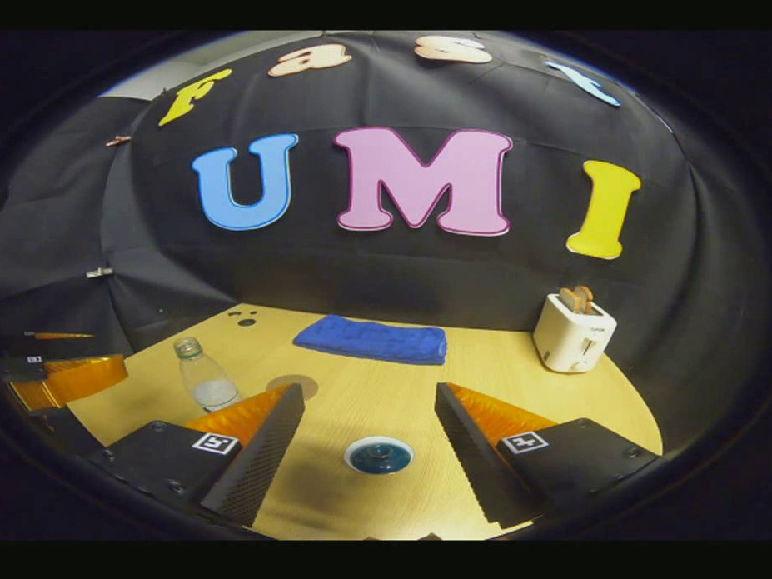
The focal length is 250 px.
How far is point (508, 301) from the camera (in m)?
0.586
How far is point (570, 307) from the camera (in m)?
0.447
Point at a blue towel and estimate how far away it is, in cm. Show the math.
Position in the image: (340, 336)
Edges: (302, 331), (446, 348)
Size in pixels = √((446 − 302)² + (348 − 331)²) = 145 px
Real size ≈ 37.1 cm
Depth = focal length × real size ÷ size in pixels = 250 × 37.1 ÷ 145 = 64.0 cm
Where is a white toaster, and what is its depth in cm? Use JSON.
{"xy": [573, 334], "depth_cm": 39.7}
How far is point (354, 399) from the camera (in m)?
0.442
